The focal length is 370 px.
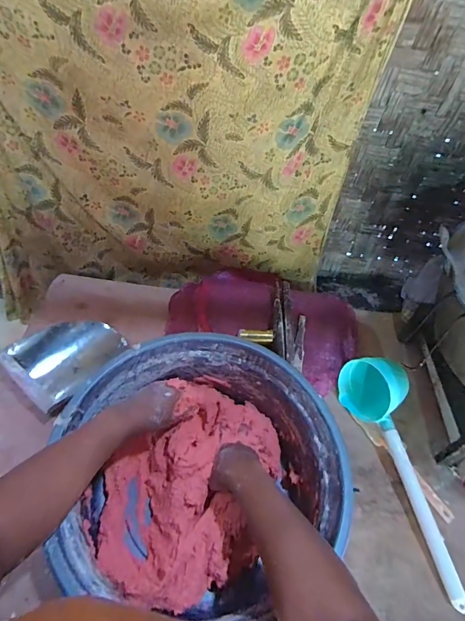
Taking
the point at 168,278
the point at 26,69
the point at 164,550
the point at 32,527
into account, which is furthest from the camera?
the point at 168,278

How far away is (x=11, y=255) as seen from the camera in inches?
37.27

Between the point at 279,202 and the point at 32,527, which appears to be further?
the point at 279,202

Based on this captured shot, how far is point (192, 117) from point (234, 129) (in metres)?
0.082

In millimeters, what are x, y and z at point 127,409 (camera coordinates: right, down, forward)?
(-151, 141, 535)

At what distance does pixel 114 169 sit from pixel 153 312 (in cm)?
34.8

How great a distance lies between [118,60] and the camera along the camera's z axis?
1.949 feet

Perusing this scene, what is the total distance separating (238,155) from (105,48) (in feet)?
0.949

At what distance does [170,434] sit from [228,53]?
0.639 meters

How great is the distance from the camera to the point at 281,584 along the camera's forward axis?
0.416m

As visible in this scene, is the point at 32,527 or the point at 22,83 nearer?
the point at 32,527

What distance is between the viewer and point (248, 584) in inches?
23.26

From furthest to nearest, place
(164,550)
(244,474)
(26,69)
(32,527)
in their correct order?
1. (26,69)
2. (164,550)
3. (244,474)
4. (32,527)

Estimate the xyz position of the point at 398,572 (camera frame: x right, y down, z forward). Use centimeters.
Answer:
(27.3, 42.9, 62.1)

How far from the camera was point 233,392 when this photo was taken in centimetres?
72.9

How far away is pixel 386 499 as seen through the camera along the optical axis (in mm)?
682

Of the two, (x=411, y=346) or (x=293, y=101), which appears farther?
(x=411, y=346)

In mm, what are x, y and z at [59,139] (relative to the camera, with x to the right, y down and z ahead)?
(-345, -341, 719)

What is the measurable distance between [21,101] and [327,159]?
0.615 meters

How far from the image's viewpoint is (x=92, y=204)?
2.722ft

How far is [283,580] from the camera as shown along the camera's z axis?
1.365ft

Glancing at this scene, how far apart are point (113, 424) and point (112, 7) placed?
2.082 feet

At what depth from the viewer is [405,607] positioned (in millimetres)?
588
